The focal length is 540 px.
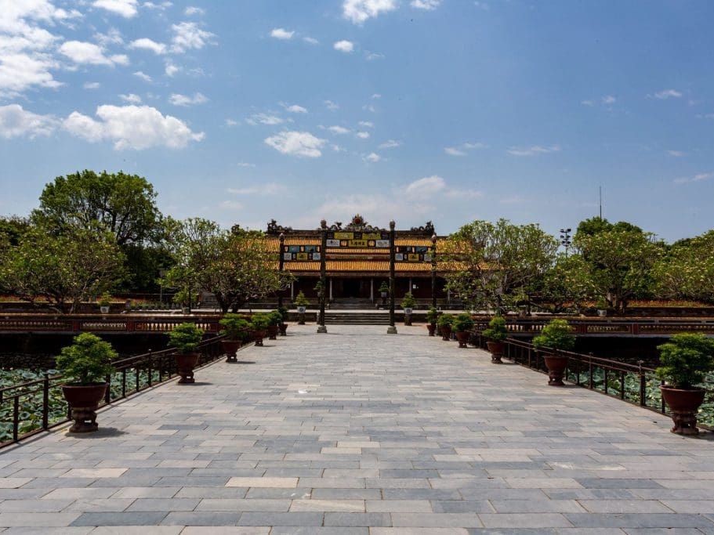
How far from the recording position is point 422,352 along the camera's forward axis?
2293 cm

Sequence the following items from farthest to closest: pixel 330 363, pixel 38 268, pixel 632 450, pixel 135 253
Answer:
pixel 135 253
pixel 38 268
pixel 330 363
pixel 632 450

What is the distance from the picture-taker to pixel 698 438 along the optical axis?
29.4 ft

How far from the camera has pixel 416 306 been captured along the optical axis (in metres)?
52.0

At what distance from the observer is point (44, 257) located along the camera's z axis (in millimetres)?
35194

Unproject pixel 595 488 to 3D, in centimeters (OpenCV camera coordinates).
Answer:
(285, 264, 648)

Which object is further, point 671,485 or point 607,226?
point 607,226

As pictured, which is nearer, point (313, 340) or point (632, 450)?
point (632, 450)

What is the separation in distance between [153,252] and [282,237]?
2249 centimetres

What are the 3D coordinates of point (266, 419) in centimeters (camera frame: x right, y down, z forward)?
(-168, 285, 1020)

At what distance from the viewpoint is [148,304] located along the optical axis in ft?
170

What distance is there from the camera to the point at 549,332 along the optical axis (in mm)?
15245

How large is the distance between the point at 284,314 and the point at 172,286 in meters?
8.25

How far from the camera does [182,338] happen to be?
14.7m

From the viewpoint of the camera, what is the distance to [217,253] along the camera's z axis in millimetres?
37562

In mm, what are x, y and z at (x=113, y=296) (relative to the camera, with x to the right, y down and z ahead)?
(-24370, 2907, 54673)

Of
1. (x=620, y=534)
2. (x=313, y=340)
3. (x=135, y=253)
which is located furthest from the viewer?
(x=135, y=253)

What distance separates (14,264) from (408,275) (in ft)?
108

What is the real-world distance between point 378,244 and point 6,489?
3437 cm

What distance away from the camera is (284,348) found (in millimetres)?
24720

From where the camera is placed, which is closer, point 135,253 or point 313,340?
point 313,340

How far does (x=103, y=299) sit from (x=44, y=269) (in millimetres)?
8126

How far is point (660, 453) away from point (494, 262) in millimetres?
30179
